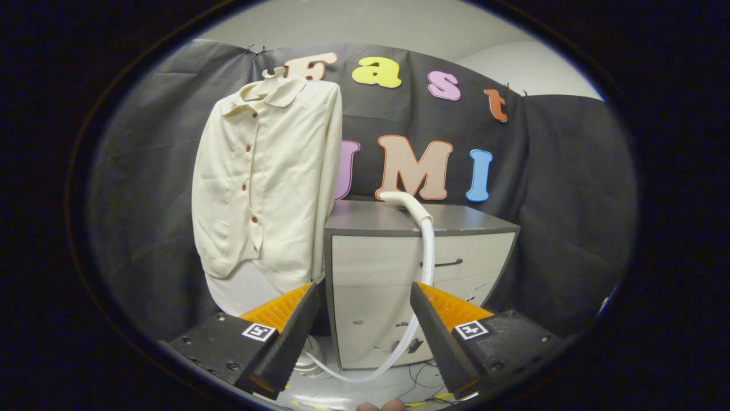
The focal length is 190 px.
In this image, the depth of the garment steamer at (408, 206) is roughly four hundred sixty-five millimetres.
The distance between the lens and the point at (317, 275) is four hundred thirty-four millimetres.
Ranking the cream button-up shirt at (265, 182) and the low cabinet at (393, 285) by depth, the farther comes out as the low cabinet.
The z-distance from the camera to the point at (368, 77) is six hundred forty-four millimetres.
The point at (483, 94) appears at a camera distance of seven hundred twenty-four millimetres.
